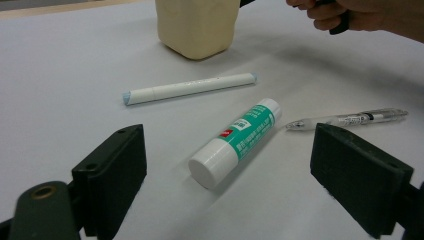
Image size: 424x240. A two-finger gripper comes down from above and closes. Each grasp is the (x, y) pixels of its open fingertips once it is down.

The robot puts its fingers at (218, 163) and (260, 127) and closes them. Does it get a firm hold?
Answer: No

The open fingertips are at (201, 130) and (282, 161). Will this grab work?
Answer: Yes

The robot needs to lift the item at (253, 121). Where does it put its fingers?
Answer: [[219, 129], [264, 160]]

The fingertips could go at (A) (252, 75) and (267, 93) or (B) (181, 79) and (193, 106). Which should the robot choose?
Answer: B

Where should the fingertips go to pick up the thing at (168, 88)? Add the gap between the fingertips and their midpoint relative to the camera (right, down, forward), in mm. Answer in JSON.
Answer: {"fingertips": [[189, 76], [213, 105]], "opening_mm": 54, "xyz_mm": [-12, -32, 233]}

